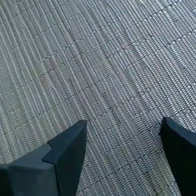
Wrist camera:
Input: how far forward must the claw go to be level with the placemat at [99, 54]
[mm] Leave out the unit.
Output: 37
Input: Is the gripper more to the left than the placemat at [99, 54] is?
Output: nope
